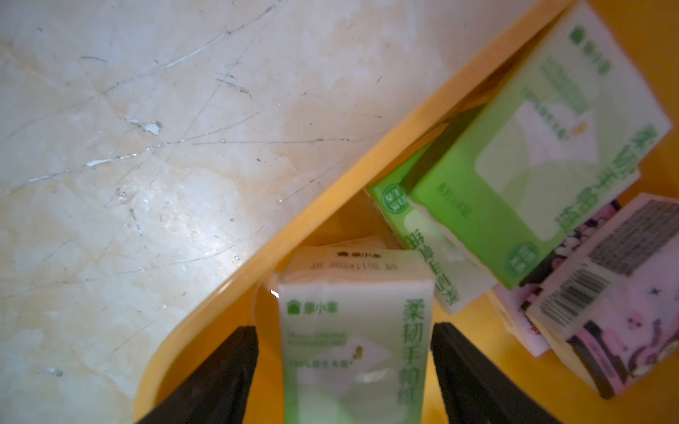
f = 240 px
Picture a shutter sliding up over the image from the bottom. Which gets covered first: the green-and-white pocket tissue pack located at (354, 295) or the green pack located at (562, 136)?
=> the green-and-white pocket tissue pack
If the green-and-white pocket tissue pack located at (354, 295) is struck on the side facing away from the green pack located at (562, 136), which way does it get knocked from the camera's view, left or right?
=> right
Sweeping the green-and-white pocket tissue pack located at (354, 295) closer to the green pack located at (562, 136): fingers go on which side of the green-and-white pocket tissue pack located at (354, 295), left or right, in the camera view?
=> left
